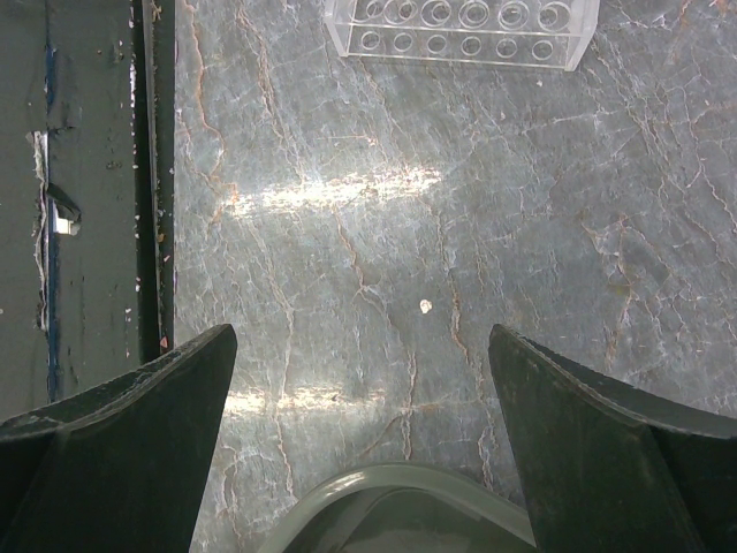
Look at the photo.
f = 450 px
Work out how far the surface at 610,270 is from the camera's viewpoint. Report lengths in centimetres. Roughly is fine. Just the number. 23
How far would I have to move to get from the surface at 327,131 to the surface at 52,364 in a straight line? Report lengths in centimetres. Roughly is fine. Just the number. 22
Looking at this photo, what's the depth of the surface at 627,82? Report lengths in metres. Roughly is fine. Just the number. 0.24
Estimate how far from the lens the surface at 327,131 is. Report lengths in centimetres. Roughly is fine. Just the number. 26
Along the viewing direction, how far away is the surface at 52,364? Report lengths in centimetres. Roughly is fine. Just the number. 28
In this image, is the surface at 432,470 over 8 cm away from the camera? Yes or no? Yes
